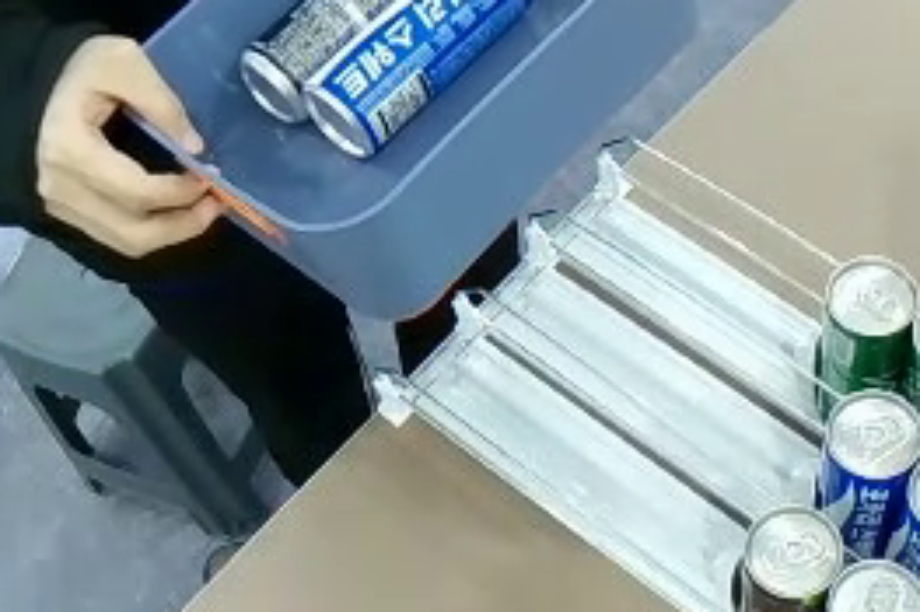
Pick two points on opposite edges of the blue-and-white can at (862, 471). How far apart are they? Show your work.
Real span ≈ 4.6 cm
Edge pixels: (824, 460), (908, 485)
Span in the image = √((908 - 824)² + (485 - 460)²) = 88 px
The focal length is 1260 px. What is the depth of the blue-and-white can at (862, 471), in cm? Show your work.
Distance from the camera = focal length · real span / span in the image = 1260 · 4.6 / 88 = 65.9 cm
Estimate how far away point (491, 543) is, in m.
0.796
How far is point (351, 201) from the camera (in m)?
0.649
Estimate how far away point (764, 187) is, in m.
0.886
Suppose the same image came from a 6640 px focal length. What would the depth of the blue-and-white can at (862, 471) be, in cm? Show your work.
Distance from the camera = focal length · real span / span in the image = 6640 · 4.6 / 88 = 347.1 cm
